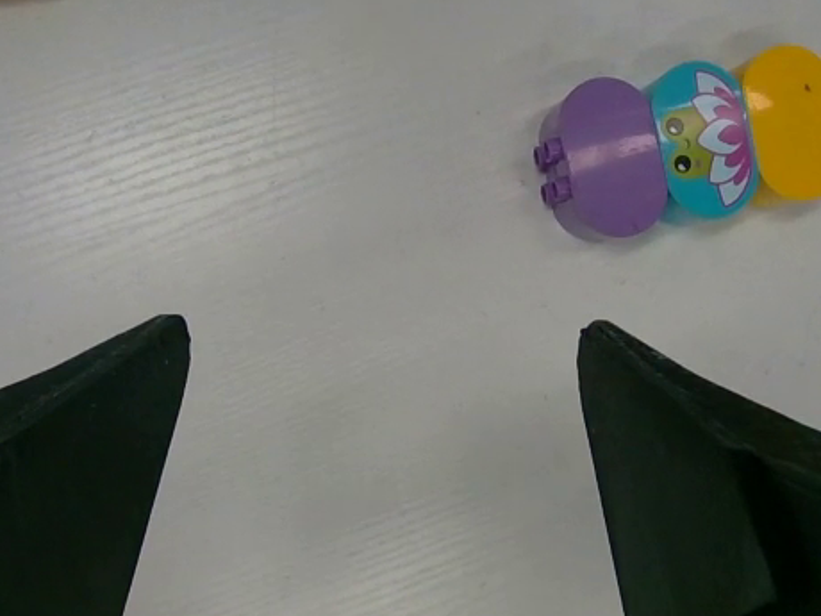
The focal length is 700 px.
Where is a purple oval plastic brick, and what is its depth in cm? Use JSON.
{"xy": [598, 152], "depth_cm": 26.9}
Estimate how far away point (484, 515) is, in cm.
29.3
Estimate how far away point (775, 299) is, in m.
0.304
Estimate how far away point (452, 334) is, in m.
0.295
